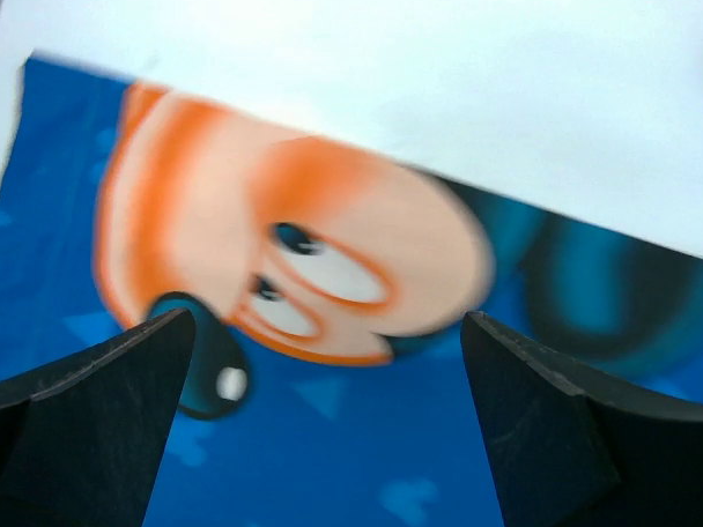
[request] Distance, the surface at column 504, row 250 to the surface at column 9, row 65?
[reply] Approximately 35.1 cm.
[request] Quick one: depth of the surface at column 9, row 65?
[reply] Approximately 28.9 cm.
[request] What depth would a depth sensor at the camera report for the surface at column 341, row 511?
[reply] Approximately 30.9 cm.
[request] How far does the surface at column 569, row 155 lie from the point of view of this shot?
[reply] Approximately 31.7 cm.
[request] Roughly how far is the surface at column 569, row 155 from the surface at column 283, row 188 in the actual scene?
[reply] Approximately 20.0 cm.
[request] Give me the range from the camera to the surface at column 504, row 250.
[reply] Approximately 31.4 cm.
